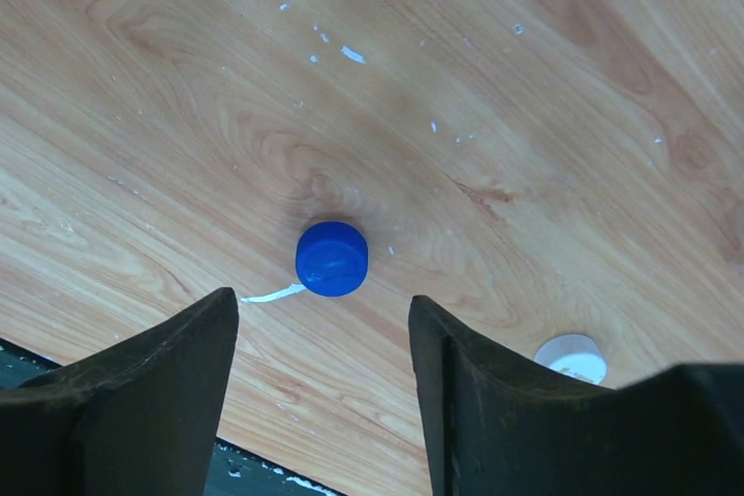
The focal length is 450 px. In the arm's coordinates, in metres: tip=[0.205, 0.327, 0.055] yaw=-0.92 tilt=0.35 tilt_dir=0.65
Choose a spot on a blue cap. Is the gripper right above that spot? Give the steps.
Blue cap: at (332, 245)
Going straight down, the gripper lands at: (324, 253)
Offset right in the picture ≈ 0.004 m
Offset up in the picture ≈ 0.003 m
Picture right, in the arm's axes = (cos(yaw), sin(yaw)) = (cos(-0.92), sin(-0.92)) = (0.606, -0.796)
Picture up, in the arm's axes = (-sin(yaw), cos(yaw)) = (0.796, 0.606)
Move = offset right * picture right + offset up * picture up = 0.004 * (0.606, -0.796) + 0.003 * (0.796, 0.606) = (0.005, -0.001) m
Goal = tip + move = (0.205, 0.327) + (0.005, -0.001) = (0.210, 0.326) m
Distance to move = sqrt(0.005^2 + (-0.001)^2) = 0.005 m
Lined up (within 0.02 m)? 0.005 < 0.02, so yes
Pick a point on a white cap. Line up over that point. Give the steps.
White cap: at (569, 355)
Going straight down, the gripper lands at: (324, 253)
Offset right in the picture ≈ 0.111 m
Offset up in the picture ≈ -0.057 m
Picture right, in the arm's axes = (cos(yaw), sin(yaw)) = (cos(-0.92), sin(-0.92)) = (0.606, -0.796)
Picture up, in the arm's axes = (-sin(yaw), cos(yaw)) = (0.796, 0.606)
Move = offset right * picture right + offset up * picture up = 0.111 * (0.606, -0.796) + (-0.057) * (0.796, 0.606) = (0.022, -0.123) m
Goal = tip + move = (0.205, 0.327) + (0.022, -0.123) = (0.227, 0.204) m
Distance to move = sqrt(0.022^2 + (-0.123)^2) = 0.125 m
Lined up before the move (within 0.02 m)? 0.125 >= 0.02, so no
